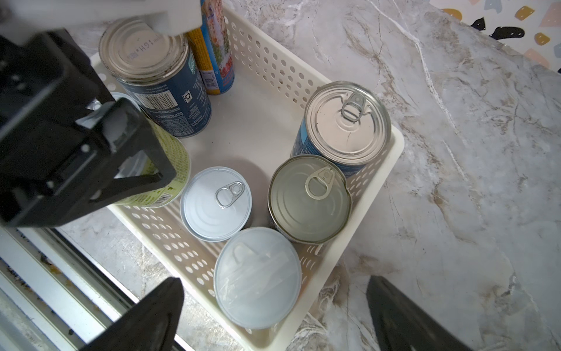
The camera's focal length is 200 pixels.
How far must the arm move sideways so the gripper is aligned with the pale-lidded can at 310,202 (centimeters)?
Answer: right by 3 cm
if the hand moves 9.3 cm straight ahead, does it still fall short of the basket at 246,139
Answer: yes
Relative to the gripper, how far over to the left or right is the basket at 246,139 (centimeters)?
Answer: left by 5 cm
